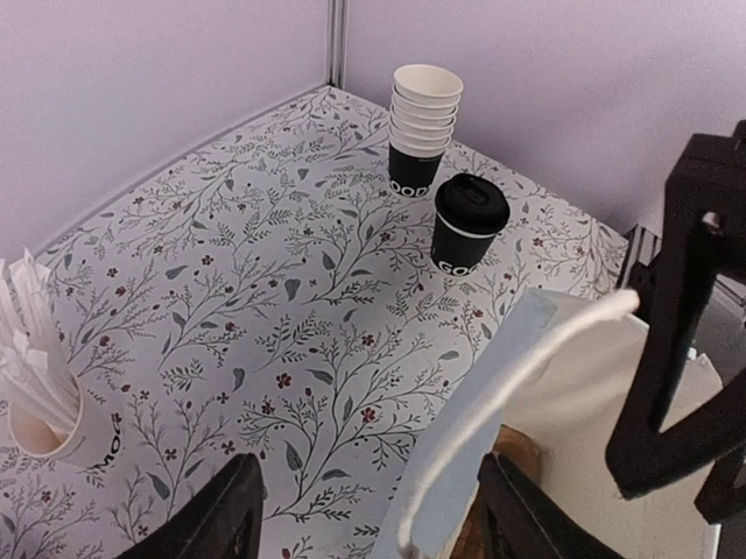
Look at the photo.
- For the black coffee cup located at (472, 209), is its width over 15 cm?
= No
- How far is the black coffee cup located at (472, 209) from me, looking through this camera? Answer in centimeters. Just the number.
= 42.0
